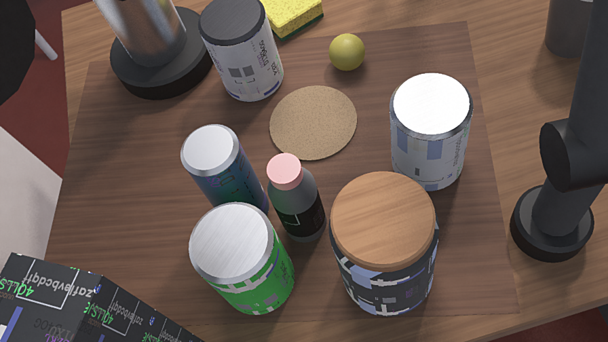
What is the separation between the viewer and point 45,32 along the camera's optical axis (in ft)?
6.50

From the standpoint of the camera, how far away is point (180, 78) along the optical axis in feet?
2.19

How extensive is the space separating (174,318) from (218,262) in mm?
136

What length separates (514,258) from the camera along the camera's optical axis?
535 mm

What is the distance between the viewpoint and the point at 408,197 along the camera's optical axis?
0.43 meters

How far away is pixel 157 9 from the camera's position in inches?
24.32

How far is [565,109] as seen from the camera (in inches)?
23.65

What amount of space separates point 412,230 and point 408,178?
0.04m

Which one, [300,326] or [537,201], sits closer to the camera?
[537,201]

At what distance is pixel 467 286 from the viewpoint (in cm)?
52.9

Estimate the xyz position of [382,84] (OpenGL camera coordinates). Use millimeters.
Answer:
(92, 101, -654)

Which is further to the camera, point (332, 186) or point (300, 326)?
point (332, 186)

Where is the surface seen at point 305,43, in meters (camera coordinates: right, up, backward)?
(0.001, 0.161, -0.702)

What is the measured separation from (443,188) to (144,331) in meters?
0.32

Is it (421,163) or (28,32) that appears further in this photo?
(421,163)

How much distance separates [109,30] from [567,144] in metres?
0.62

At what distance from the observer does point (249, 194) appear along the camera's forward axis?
535mm
